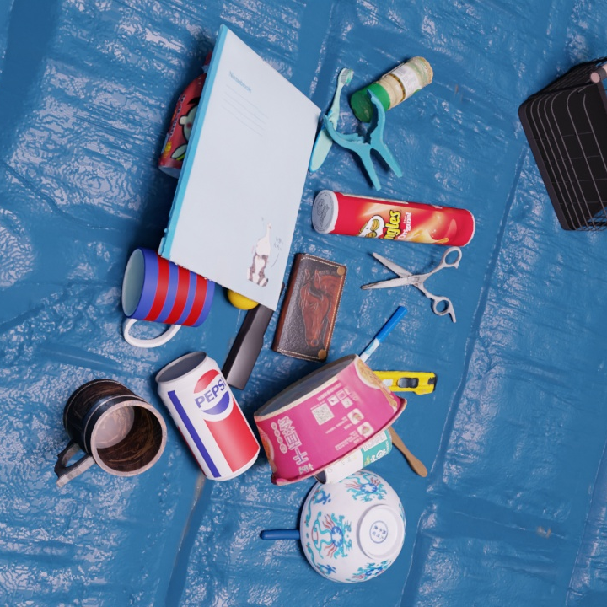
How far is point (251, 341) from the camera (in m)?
0.894
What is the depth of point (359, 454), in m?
0.929
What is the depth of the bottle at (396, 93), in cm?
95.1
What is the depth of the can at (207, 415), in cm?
85.3
